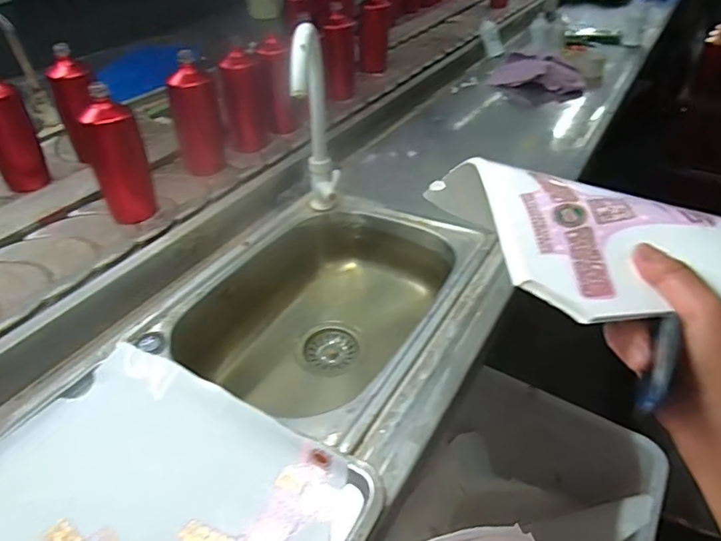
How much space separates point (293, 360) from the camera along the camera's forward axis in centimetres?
77.4

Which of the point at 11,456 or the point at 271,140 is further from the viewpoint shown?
the point at 271,140

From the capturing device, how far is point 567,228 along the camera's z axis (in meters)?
0.358

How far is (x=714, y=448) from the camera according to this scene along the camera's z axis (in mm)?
284

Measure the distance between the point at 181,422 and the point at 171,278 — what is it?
11.94 inches

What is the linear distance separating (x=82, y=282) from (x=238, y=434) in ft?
1.185

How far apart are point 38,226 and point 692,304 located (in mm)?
890

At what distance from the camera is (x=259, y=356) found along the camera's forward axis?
2.483 feet

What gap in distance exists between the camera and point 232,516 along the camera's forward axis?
1.525ft

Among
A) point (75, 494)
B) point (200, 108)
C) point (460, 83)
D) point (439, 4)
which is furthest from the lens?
point (439, 4)

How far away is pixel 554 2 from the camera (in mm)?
2056

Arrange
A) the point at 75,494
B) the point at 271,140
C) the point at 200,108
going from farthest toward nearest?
the point at 271,140 → the point at 200,108 → the point at 75,494

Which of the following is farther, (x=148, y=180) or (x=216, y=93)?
(x=216, y=93)

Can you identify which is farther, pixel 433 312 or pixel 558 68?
pixel 558 68

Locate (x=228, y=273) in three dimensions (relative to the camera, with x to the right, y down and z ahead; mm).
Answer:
(-191, 4, 759)

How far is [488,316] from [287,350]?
11.86 inches

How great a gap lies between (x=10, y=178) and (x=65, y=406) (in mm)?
574

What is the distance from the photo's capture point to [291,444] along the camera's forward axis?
0.508 metres

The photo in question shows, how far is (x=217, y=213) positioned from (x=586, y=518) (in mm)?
832

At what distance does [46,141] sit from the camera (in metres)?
1.053

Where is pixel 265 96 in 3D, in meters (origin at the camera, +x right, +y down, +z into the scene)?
(-0.194, -0.356, 1.076)

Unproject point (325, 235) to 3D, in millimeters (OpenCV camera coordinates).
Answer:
(-59, -58, 876)

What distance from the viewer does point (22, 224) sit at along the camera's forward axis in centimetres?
83.1
